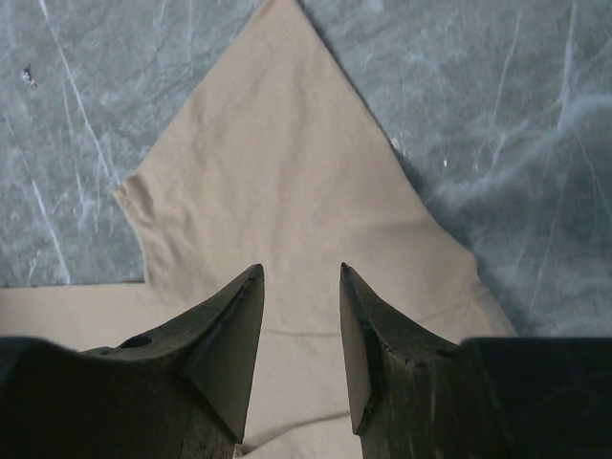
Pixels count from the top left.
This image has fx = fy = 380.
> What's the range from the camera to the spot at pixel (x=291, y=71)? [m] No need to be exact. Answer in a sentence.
In camera coordinates, the spot at pixel (x=291, y=71) has a depth of 0.20 metres.
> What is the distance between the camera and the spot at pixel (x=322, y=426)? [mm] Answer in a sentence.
The spot at pixel (x=322, y=426) appears at a camera distance of 241 millimetres.
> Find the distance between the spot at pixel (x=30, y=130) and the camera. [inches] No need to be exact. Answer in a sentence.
The spot at pixel (x=30, y=130) is at a depth of 12 inches.
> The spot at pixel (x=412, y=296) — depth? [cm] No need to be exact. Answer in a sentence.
The z-distance from the camera to the spot at pixel (x=412, y=296) is 19 centimetres.
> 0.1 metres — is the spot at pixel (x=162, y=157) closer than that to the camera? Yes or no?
No.
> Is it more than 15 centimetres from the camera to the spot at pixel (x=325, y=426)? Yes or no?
Yes.
